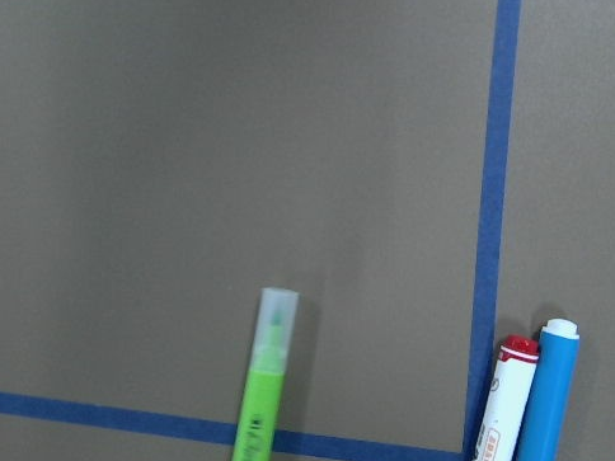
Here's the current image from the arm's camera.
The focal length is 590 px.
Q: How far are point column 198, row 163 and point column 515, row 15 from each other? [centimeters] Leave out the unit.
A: 15.7
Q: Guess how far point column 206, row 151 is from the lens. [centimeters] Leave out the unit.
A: 27.3
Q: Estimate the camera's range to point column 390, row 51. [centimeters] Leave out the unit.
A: 26.2
